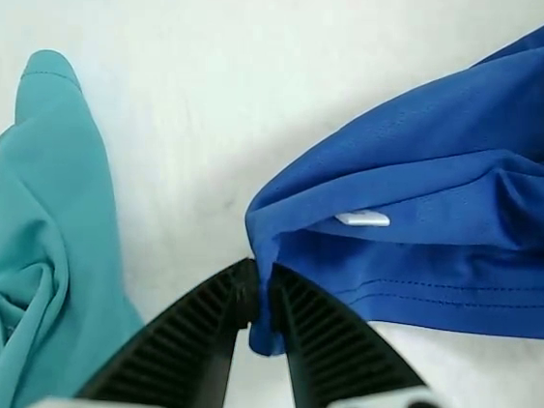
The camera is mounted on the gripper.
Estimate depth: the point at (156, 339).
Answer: Close to 95 mm.
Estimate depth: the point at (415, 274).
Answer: Close to 166 mm.
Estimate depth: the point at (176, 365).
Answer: Close to 90 mm.
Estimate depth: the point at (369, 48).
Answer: Close to 205 mm.
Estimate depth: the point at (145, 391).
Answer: Close to 83 mm.
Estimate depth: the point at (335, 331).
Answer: Close to 98 mm.
